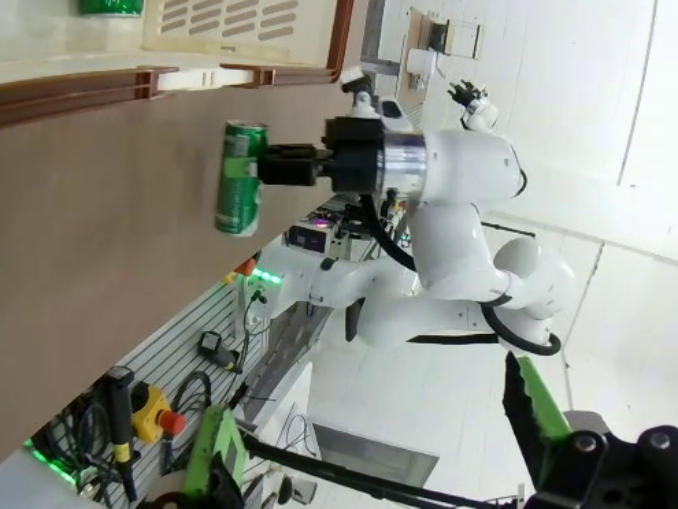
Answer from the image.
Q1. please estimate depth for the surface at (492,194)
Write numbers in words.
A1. fifty-eight centimetres

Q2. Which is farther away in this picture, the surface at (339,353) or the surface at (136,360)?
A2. the surface at (339,353)

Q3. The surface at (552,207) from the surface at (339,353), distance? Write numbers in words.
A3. two hundred forty-five centimetres

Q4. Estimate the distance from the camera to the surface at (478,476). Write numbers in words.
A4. three hundred thirty-eight centimetres

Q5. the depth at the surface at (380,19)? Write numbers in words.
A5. four hundred fourteen centimetres

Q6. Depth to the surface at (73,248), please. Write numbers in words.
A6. forty-one centimetres

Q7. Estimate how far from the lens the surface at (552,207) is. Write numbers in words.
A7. four hundred twenty-five centimetres

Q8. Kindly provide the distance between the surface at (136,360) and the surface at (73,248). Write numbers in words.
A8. forty-four centimetres

